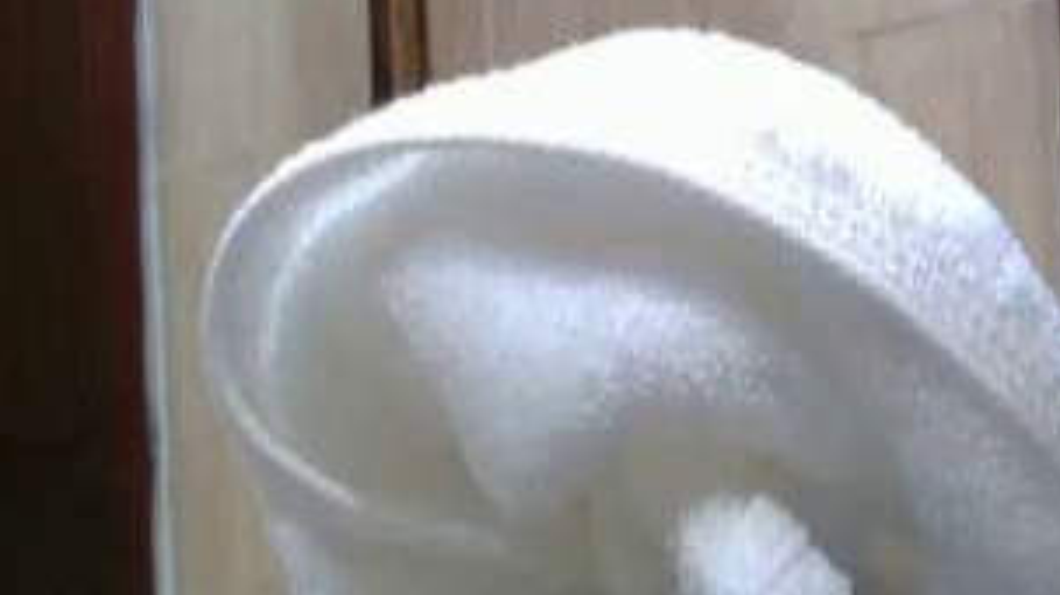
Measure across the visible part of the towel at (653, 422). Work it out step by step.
True span ≈ 14.5 cm
Opposite edges: (280, 555), (1042, 285)
Span in pixels = √((1042 − 280)² + (555 − 285)²) = 808 px
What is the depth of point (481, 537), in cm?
20.7
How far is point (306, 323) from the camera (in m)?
0.197
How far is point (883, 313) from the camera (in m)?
0.173
